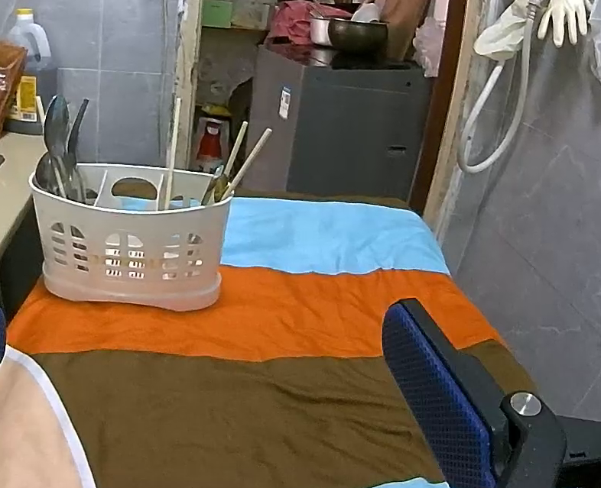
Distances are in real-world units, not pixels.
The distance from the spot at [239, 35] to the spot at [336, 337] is one hundred ninety-two centimetres.
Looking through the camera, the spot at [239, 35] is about two hundred four centimetres away.
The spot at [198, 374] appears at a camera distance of thirty-nine centimetres.
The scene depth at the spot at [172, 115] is ninety-six centimetres.
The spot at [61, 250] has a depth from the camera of forty-one centimetres.
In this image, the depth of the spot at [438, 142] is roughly one hundred twenty-five centimetres.
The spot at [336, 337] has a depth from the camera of forty-eight centimetres.
